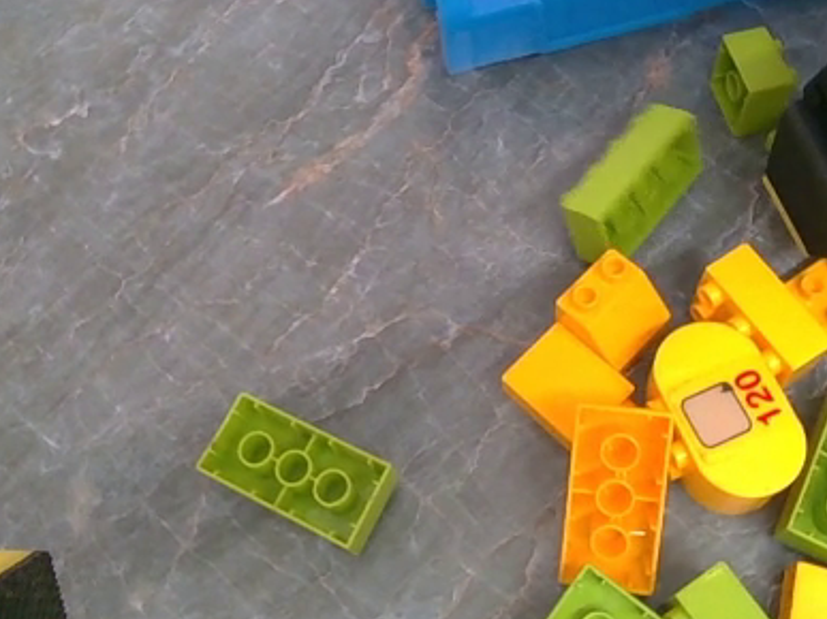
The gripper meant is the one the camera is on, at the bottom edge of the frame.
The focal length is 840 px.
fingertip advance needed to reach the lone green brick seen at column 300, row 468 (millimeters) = 174
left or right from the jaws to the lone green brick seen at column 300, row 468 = left
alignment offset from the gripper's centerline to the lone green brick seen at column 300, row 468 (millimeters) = left by 61 and down by 121
